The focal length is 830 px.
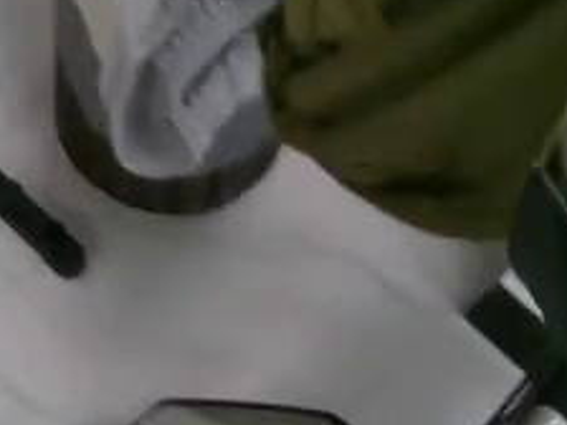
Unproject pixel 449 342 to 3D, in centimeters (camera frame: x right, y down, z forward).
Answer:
(20.7, 16.8, 110.1)

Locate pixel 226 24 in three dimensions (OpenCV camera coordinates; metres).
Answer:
(-0.044, -0.143, 0.628)

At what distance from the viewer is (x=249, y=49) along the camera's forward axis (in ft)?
2.201

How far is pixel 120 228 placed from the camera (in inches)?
41.08

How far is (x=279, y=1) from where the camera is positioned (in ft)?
2.092

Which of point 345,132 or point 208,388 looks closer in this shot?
point 345,132

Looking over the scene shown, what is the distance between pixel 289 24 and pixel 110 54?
152 millimetres

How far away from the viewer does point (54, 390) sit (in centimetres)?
90.3

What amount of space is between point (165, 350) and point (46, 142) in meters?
0.336

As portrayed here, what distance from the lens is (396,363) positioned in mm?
1059

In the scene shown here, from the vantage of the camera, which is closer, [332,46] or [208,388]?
[332,46]

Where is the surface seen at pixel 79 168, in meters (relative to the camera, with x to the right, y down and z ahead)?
(-0.269, -0.058, 1.064)

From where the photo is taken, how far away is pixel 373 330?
1.073m

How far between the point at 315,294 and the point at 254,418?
15.38 inches

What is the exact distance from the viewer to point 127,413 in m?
0.914

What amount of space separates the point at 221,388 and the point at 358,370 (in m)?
0.177

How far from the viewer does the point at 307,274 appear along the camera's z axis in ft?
3.571

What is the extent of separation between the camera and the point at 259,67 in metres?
0.688

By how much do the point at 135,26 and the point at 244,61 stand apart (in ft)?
0.307

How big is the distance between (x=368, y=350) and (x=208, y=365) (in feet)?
0.678

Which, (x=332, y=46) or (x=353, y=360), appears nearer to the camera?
(x=332, y=46)
